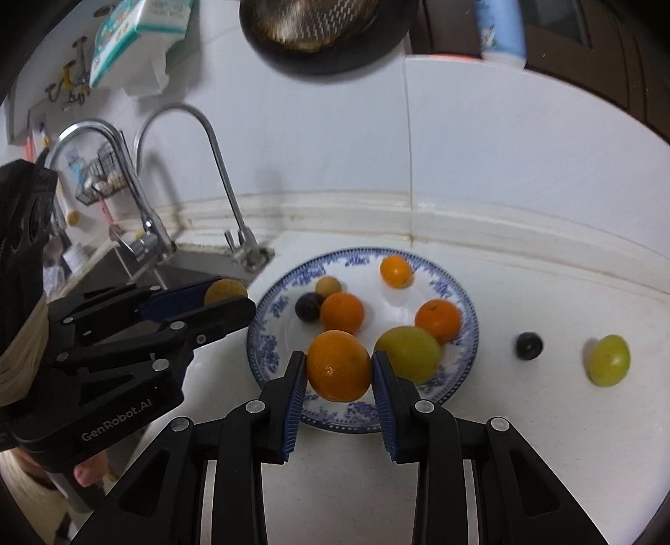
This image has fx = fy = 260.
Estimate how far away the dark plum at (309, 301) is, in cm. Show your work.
Physical size ≈ 3.0 cm
Edge pixels: (304, 321), (312, 291)
Size in pixels = √((312 − 304)² + (321 − 291)²) = 31 px
Distance = focal length × physical size / size in pixels = 260 × 3.0 / 31 = 25.2 cm
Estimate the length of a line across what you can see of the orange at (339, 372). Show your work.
Physical size ≈ 3.4 cm
Edge pixels: (339, 330), (339, 402)
Size in pixels = 402 − 330 = 72 px
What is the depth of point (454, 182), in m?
0.288
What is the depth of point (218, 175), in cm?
41.1
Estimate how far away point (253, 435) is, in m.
0.068
